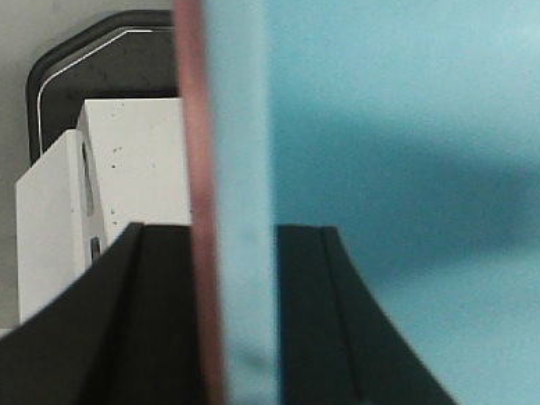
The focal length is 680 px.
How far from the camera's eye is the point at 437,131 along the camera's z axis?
17.8 cm

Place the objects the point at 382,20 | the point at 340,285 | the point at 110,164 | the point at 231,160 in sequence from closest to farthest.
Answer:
the point at 231,160 → the point at 340,285 → the point at 382,20 → the point at 110,164

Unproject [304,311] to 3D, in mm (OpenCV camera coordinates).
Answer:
(4, 14, 92)

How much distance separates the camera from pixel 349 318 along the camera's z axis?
0.092m

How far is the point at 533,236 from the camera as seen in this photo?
194 millimetres

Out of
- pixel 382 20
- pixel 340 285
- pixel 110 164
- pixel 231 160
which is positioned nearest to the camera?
pixel 231 160

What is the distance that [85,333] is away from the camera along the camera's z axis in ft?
0.269

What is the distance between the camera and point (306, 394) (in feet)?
0.255

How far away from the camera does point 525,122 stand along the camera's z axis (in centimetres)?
18.2

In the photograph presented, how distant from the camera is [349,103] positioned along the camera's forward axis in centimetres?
17.2

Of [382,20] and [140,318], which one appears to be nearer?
[140,318]

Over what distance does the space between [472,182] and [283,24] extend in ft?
0.216

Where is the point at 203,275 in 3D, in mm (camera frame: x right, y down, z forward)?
(-8, 8, 79)

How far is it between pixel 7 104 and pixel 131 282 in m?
0.941

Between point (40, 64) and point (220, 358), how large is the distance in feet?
2.699

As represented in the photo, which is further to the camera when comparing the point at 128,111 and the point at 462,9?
the point at 128,111

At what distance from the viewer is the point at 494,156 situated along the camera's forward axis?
18.4 centimetres

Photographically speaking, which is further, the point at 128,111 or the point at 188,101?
the point at 128,111

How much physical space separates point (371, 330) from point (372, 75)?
9.3 cm

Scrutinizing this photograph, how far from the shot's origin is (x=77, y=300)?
9.0 centimetres

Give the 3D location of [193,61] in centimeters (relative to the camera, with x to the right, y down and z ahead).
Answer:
(-0.8, -1.5, 7.4)

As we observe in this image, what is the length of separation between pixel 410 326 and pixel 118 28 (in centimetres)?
76.9

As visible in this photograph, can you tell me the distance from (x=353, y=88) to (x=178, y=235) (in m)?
0.077
